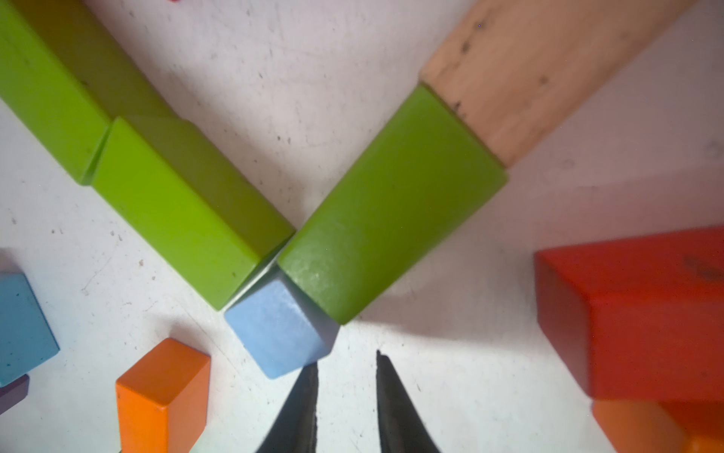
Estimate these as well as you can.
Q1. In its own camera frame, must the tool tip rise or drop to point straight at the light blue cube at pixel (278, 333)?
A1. up

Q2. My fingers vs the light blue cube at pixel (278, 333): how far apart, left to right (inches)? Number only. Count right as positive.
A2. -1.0

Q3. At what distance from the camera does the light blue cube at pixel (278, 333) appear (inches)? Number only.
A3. 3.3

